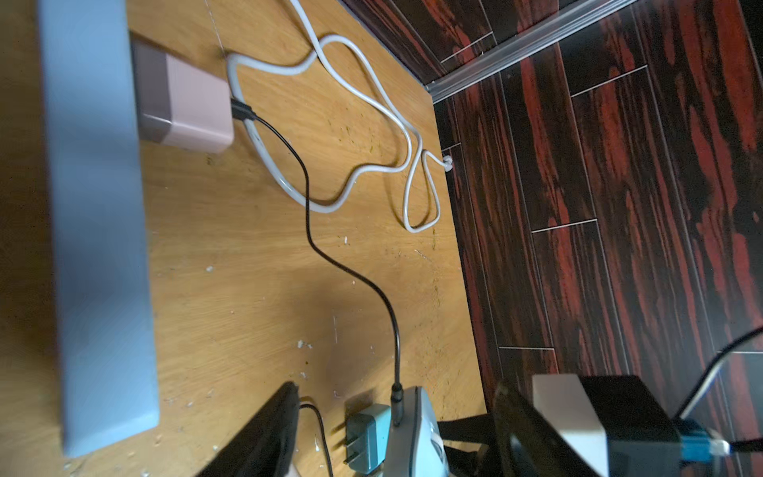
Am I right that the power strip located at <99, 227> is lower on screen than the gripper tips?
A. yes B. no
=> B. no
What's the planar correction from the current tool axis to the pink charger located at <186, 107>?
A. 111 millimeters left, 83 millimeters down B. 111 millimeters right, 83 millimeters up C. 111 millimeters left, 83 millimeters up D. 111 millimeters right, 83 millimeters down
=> C. 111 millimeters left, 83 millimeters up
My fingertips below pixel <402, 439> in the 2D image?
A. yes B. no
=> B. no
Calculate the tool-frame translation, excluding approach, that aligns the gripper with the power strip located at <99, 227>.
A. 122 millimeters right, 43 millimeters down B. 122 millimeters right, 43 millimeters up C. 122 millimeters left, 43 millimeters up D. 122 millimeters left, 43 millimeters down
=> C. 122 millimeters left, 43 millimeters up
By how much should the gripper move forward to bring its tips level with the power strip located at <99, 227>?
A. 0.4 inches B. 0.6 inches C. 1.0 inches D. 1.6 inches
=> D. 1.6 inches
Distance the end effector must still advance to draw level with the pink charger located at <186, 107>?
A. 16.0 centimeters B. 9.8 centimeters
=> B. 9.8 centimeters
